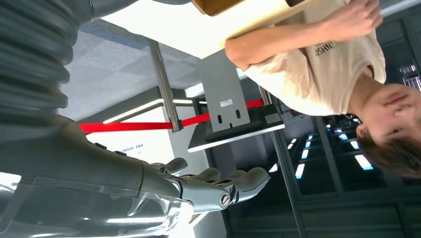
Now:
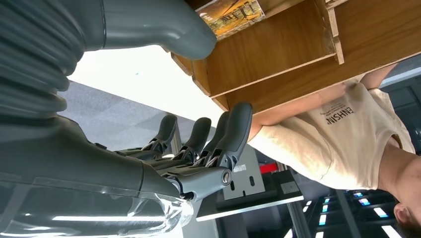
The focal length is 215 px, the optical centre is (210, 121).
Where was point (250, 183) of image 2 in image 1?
[236, 116]
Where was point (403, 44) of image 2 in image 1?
out of view
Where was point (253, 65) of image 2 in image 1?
out of view
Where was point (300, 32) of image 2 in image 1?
out of view
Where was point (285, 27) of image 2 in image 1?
out of view
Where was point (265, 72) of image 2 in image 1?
out of view
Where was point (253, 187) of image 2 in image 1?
[239, 119]
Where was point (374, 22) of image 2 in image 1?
out of view
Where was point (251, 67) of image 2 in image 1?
out of view
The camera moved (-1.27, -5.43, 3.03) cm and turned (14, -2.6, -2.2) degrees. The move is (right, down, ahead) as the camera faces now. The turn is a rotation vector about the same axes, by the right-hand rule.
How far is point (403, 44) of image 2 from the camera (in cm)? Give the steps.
Match in image 1: out of view, so can't triangulate
Depth ≈ 14.5 cm
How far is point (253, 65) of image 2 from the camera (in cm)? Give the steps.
Match in image 1: out of view, so can't triangulate
Depth ≈ 16.7 cm
